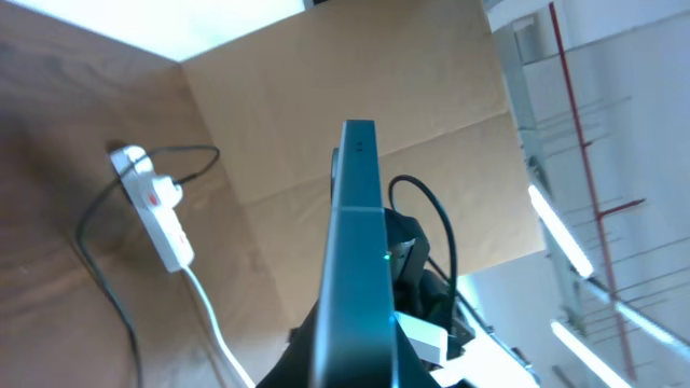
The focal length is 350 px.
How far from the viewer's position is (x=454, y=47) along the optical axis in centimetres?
87.4

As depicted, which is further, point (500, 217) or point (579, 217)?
point (579, 217)

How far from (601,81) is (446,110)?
2.854 meters

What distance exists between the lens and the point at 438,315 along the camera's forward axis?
0.320 m

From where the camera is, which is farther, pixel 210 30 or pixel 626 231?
pixel 626 231

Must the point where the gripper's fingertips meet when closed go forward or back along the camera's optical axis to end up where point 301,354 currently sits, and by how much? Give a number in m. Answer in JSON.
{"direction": "back", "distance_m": 0.031}

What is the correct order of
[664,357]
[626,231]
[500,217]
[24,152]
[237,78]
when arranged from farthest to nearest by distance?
[664,357] → [626,231] → [500,217] → [237,78] → [24,152]

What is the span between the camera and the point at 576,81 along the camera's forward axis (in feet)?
9.698

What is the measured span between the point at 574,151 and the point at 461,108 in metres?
2.816

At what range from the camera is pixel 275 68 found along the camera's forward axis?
893 millimetres

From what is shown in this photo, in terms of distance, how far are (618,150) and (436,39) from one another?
3.066 meters

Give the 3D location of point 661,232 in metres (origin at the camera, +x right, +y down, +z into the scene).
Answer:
(2.860, 0.343, 3.162)

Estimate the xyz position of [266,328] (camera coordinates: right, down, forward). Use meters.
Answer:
(-0.204, 0.336, 0.880)

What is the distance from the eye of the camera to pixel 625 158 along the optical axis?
10.021 ft

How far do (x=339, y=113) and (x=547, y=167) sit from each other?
290.8cm

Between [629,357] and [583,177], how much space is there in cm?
201.2

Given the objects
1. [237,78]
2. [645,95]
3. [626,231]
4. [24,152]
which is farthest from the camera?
[626,231]

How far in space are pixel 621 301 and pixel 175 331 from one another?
375.3 centimetres

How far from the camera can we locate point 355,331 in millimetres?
63

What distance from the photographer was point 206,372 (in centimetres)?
57.0

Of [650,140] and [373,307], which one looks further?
[650,140]

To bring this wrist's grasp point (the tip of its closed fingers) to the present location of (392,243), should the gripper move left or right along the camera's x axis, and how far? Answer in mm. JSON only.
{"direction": "right", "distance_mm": 38}

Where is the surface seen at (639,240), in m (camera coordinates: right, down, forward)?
(2.705, 0.428, 3.211)

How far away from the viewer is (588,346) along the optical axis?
122.50 inches

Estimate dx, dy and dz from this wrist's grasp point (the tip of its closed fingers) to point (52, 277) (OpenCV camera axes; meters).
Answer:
(-0.311, 0.054, 0.271)

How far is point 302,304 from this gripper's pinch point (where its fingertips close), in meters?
1.011

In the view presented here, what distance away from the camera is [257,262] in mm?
970
